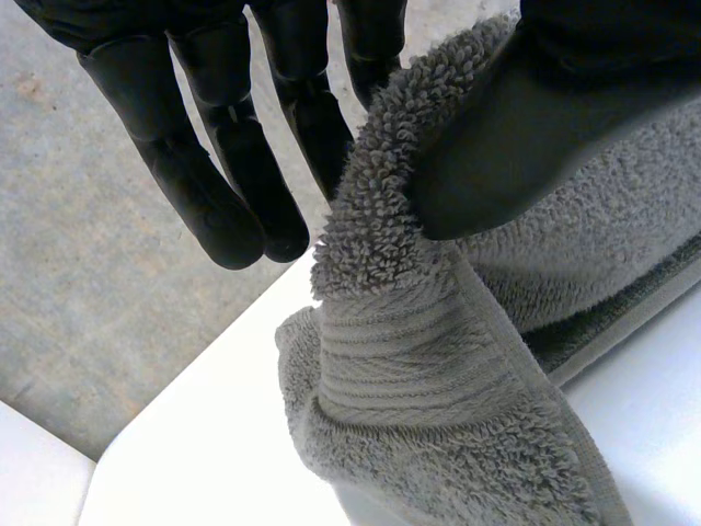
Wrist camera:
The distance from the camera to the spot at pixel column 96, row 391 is 61.9 cm.
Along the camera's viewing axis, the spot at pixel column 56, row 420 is 60.2 cm out.
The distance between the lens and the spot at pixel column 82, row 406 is 61.4 cm.
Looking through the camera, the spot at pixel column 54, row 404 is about 60.0 cm away.
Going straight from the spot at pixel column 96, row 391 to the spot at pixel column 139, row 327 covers 11.0 cm.
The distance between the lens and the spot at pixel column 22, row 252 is 56.1 cm.
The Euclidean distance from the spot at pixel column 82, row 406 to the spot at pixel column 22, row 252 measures 23.1 cm.
